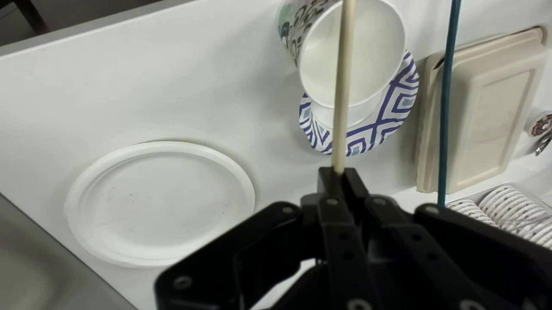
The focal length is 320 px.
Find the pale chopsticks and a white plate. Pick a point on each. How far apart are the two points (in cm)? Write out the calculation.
Pale chopsticks: pixel (343, 86), depth ≈ 15.8 cm
White plate: pixel (159, 206), depth ≈ 41.5 cm
Gap in the image plane ≈ 21.3 cm
Depth gap = 41.5 - 15.8 = 25.7 cm
Distance = sqrt(gap in the image plane^2 + depth gap^2) = sqrt(21.3^2 + 25.7^2) = 33.4 cm
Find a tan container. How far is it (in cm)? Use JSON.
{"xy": [487, 116], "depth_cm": 38.7}
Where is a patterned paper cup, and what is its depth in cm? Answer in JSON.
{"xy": [375, 51], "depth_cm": 26.5}
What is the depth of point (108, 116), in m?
0.33
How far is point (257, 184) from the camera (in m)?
0.44
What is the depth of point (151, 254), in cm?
45.5
